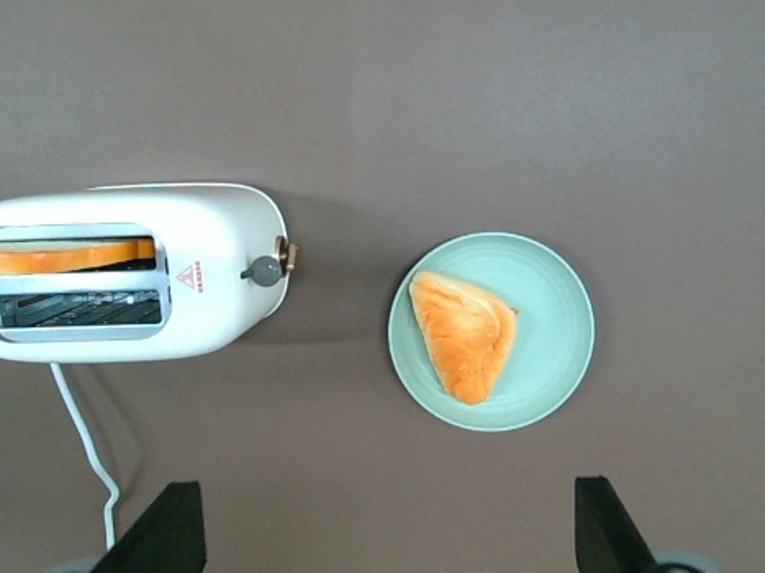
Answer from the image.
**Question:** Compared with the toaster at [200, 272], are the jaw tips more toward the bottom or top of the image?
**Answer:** bottom

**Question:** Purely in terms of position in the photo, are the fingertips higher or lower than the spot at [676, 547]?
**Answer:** higher

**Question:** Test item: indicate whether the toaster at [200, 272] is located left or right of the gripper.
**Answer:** left

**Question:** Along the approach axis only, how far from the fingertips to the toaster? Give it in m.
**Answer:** 0.314

